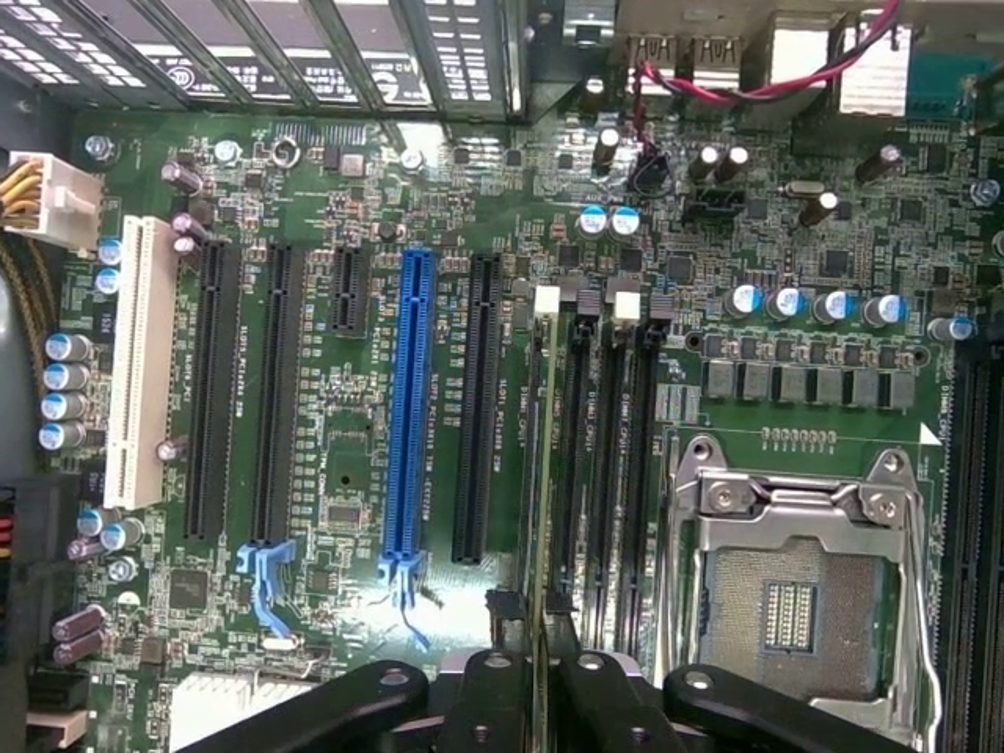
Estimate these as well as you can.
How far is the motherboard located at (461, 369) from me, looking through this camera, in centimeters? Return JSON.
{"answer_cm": 18.7}
